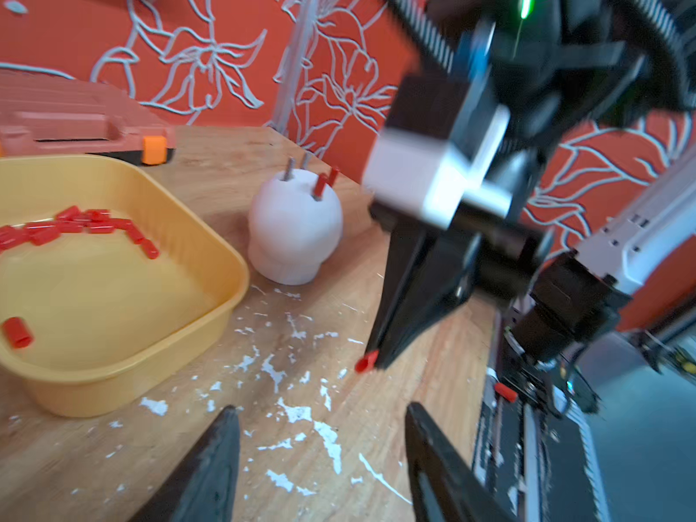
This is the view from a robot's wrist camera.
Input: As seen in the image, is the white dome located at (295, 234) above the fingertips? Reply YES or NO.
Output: YES.
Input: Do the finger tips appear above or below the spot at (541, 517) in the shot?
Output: The finger tips appear above the spot at (541, 517) in the shot.
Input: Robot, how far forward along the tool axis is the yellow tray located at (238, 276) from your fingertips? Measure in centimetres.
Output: The yellow tray located at (238, 276): 16.9 cm.
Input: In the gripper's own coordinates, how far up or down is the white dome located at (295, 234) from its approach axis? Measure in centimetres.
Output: It's 3.8 cm down.
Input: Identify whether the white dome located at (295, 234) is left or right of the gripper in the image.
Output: Going by the photo, left.
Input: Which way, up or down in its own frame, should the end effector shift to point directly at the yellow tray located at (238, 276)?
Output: It's down in the gripper's frame.
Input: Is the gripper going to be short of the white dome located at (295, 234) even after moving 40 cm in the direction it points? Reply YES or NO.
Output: NO.
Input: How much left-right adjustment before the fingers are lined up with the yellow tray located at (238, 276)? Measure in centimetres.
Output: It's 7.4 cm to the left.
